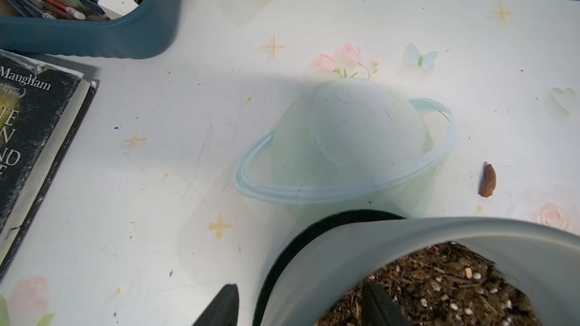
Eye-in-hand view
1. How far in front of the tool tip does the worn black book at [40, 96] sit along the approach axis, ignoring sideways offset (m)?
Close to 0.178m.
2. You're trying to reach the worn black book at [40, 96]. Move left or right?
Going by the photo, left.
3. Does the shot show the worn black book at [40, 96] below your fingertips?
No.
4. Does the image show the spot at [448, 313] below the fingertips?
Yes.
